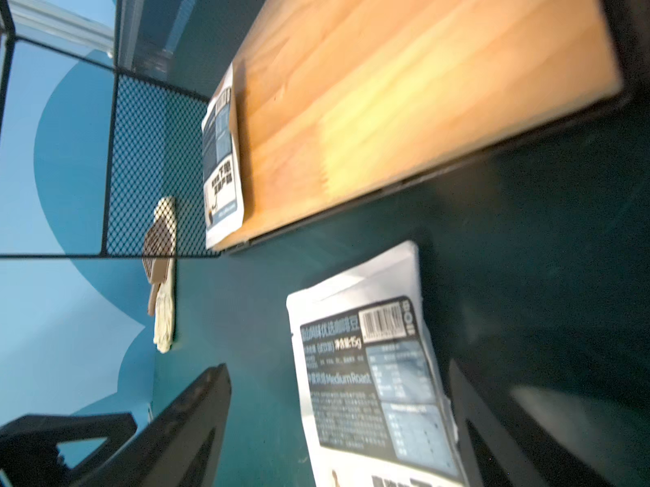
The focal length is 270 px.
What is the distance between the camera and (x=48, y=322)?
540 millimetres

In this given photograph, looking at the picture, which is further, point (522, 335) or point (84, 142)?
point (84, 142)

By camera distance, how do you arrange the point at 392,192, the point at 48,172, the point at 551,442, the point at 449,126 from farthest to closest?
the point at 48,172
the point at 392,192
the point at 449,126
the point at 551,442

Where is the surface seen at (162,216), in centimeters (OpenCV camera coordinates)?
(-29.8, -4.7, 50.7)

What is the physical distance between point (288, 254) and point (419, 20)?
13.3cm

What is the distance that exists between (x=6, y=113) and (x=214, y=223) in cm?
56.4

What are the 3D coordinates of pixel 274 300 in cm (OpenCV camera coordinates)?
(-3.6, 3.7, 19.5)

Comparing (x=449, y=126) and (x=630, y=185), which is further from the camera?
(x=449, y=126)

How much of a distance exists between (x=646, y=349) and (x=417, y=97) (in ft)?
0.292

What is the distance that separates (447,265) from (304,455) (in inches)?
5.57

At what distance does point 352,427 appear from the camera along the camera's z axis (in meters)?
0.125

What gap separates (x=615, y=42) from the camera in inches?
2.32

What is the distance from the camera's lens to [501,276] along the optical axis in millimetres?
84

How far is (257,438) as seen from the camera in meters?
0.212

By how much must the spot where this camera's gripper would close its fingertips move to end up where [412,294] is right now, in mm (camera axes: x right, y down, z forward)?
(25, -31, 5)

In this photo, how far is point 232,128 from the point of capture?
0.209m

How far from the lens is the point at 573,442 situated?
0.233 feet

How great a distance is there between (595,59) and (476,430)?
0.098 m

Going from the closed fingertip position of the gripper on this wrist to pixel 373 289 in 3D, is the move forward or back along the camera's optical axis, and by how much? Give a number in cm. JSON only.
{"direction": "forward", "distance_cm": 2.0}

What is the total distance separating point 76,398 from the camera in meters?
0.573

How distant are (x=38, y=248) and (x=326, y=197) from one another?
0.663 meters

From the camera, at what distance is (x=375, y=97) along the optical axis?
4.38 inches

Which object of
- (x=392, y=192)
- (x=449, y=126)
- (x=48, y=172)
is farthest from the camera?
(x=48, y=172)

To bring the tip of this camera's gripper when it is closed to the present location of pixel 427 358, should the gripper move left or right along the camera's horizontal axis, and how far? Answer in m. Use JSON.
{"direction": "right", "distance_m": 0.029}

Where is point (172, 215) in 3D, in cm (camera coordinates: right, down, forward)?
(-24.9, -4.4, 45.1)

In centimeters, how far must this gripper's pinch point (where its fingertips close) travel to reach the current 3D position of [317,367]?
5.1
